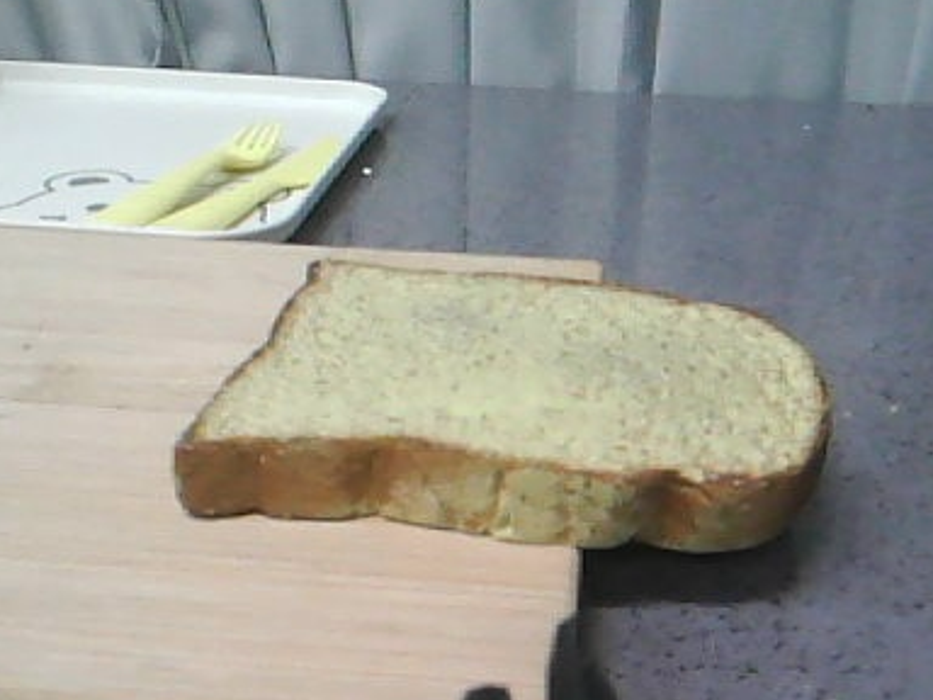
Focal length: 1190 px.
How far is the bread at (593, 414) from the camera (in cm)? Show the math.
True size ≈ 14.0 cm
Endpoints: (225, 384), (828, 434)
Apparent size = √((828 - 225)² + (434 - 384)²) = 605 px
Depth = focal length × true size / apparent size = 1190 × 14.0 / 605 = 27.5 cm
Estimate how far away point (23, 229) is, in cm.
42.1
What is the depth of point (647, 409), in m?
0.280
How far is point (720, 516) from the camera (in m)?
0.256
